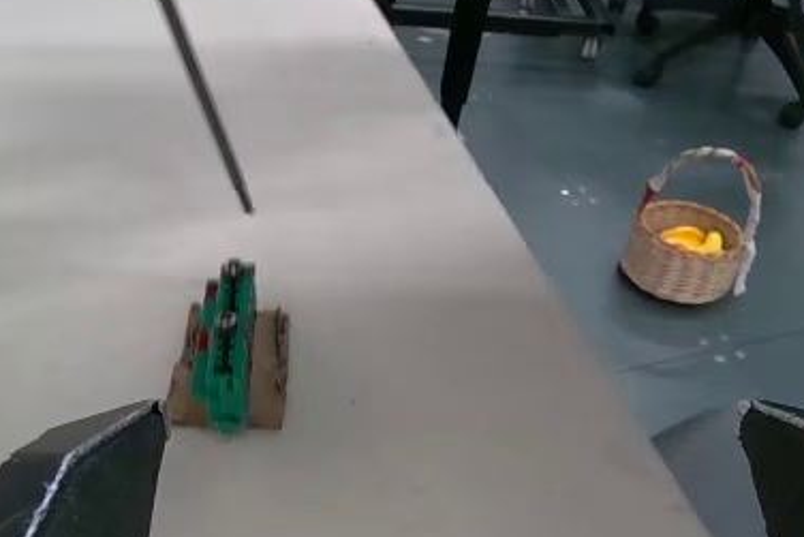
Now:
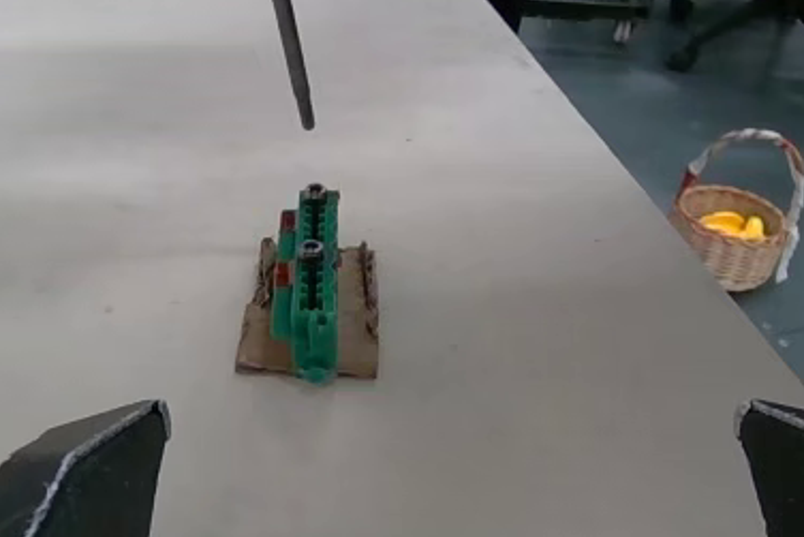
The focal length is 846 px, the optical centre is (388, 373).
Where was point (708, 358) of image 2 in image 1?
[565, 411]
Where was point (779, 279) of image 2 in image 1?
[737, 291]
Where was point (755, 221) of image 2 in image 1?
[715, 235]
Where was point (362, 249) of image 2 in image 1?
[277, 313]
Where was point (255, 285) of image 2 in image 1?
[183, 345]
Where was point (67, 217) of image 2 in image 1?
[21, 282]
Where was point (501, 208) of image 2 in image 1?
[403, 273]
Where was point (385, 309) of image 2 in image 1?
[294, 368]
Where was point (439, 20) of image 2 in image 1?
[368, 86]
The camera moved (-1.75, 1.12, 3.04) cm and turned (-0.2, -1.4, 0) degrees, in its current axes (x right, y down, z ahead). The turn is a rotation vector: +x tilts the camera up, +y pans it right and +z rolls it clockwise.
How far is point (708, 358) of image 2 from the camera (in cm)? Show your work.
In image 1: (565, 411)
Lens distortion: small
With the camera's turn undone = (565, 411) rotated by (0.2, 1.4, 0) degrees = (587, 408)
Parallax in x = 587 − 708 = -121 px
Pixels from centre = 587 − 388 = 199 px
Depth = (focal length × move right − pixels from centre × move ahead) ÷ parallax = (846 × (-1.75) − 199 × 3.04) ÷ (-121) = (-1480.5 − 604.96) ÷ (-121) = -2085.46 ÷ (-121) = 17.2 cm
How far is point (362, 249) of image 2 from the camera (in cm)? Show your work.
In image 1: (277, 313)
Lens distortion: small
With the camera's turn undone = (277, 313) rotated by (0.2, 1.4, 0) degrees = (298, 310)
Parallax in x = 298 − 362 = -64 px
Pixels from centre = 298 − 388 = -90 px
Depth = (focal length × move right − pixels from centre × move ahead) ÷ parallax = (846 × (-1.75) − (-90) × 3.04) ÷ (-64) = (-1480.5 − (-273.6)) ÷ (-64) = -1206.9 ÷ (-64) = 18.9 cm
